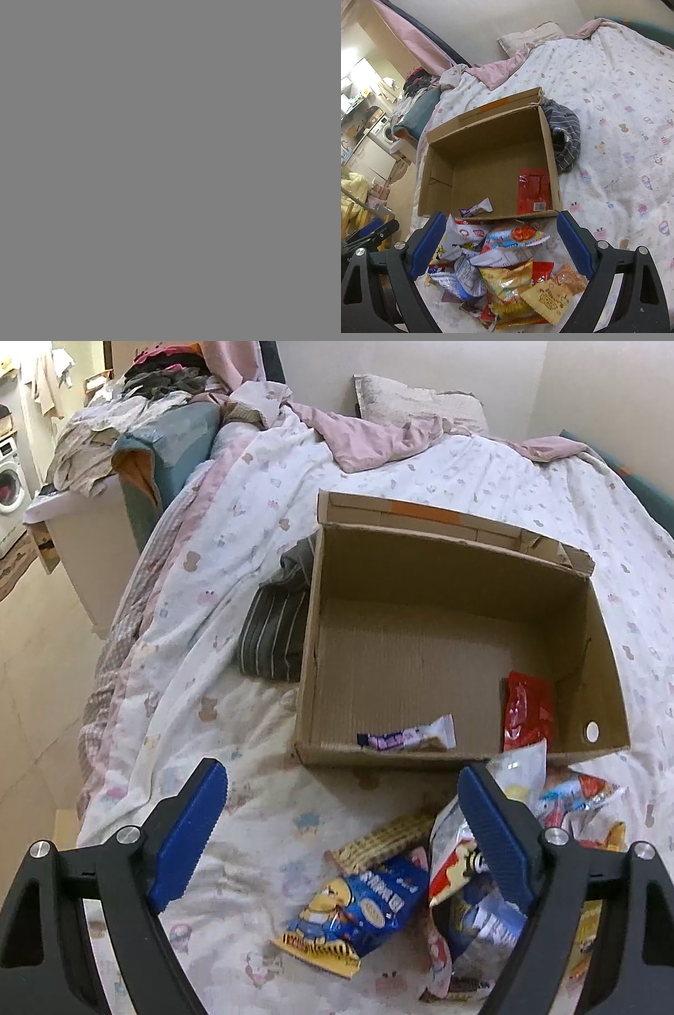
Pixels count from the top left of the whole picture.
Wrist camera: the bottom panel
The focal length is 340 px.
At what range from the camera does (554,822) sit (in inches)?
7.43

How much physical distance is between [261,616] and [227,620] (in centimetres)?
6.3

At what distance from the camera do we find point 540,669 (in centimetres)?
34.6

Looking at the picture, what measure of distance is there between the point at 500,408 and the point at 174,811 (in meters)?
1.997

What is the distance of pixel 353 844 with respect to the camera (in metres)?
0.239

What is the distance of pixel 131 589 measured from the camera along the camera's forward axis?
399 millimetres

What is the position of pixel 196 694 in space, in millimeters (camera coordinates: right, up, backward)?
(-138, -16, -319)

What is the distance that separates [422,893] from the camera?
0.594 ft

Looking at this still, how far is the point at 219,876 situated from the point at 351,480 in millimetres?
721

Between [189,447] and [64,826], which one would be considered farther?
[64,826]

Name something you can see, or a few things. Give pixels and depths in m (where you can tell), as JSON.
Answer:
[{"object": "red packet", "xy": [527, 710], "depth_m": 0.320}, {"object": "wafer pack", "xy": [379, 841], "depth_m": 0.232}, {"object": "small purple-and-white bar", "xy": [409, 739], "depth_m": 0.293}, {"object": "open cardboard box", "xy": [602, 629], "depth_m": 0.259}, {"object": "washing machine", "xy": [5, 483]}, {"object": "striped grey garment", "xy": [278, 617], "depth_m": 0.337}]

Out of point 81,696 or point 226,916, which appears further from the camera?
point 81,696

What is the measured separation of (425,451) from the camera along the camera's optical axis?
75.4 centimetres

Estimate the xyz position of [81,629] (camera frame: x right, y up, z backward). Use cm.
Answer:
(-95.3, 17.9, -101.7)

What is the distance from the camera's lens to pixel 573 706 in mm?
301

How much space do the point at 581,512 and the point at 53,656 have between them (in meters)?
1.778

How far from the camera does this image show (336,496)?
41.2 cm

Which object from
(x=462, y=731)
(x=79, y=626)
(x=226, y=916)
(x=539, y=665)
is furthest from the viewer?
(x=79, y=626)
